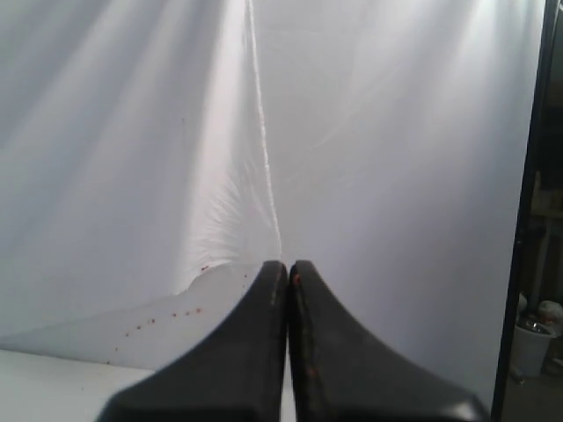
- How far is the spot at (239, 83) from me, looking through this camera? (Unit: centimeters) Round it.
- 78 centimeters or so.
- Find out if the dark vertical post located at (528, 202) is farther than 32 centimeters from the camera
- Yes.
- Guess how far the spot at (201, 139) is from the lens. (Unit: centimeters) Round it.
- Around 77 centimeters.
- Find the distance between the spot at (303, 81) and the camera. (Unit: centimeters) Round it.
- About 79 centimeters.
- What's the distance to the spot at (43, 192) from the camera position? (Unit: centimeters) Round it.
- Estimated at 81 centimeters.
